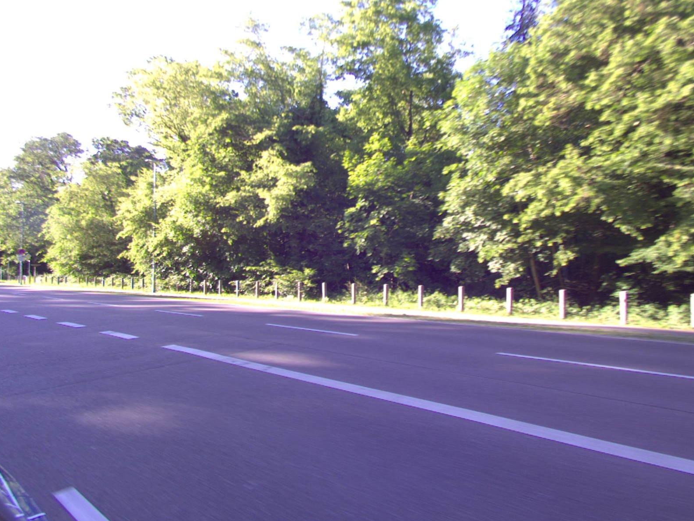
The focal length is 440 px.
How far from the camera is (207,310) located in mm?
13827

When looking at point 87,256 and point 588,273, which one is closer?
point 588,273

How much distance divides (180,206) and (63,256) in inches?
787

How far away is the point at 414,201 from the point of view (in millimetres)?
19406

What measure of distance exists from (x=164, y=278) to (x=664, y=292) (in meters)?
26.4

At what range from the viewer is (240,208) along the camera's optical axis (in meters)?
23.9

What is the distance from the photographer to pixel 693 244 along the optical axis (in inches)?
415

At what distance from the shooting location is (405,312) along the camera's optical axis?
1349 centimetres

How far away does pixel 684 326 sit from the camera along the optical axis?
11174 mm

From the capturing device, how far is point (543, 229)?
1316 centimetres

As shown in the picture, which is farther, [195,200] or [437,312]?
[195,200]

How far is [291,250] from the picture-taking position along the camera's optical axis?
77.6 feet

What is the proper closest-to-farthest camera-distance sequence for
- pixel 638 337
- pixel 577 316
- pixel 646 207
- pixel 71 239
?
pixel 638 337 → pixel 646 207 → pixel 577 316 → pixel 71 239

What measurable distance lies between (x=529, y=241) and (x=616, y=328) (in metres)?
5.70

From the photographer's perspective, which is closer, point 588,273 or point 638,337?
point 638,337

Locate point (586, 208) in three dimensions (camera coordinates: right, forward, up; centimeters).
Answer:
(721, 1317, 152)

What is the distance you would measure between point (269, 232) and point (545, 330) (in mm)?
19068

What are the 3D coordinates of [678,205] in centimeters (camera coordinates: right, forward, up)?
(882, 1162, 141)

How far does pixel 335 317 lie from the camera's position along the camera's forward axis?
11.8m

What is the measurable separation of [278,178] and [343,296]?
7484 mm

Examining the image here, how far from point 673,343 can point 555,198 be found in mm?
5315

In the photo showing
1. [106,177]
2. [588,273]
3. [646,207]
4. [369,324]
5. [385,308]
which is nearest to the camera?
[369,324]

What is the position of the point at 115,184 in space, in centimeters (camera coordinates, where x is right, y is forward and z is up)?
(-2210, 4180, 704)
